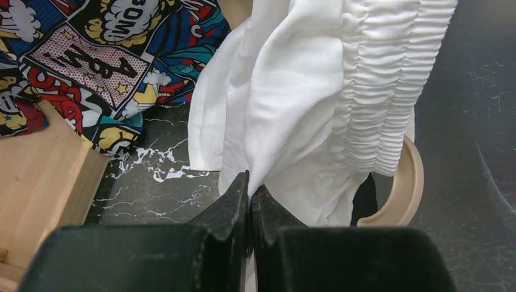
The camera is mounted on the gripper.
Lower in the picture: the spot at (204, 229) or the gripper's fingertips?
the spot at (204, 229)
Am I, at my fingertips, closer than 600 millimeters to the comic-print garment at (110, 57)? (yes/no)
yes
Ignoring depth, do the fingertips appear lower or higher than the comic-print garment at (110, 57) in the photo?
lower
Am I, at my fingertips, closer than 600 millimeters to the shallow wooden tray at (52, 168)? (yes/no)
yes
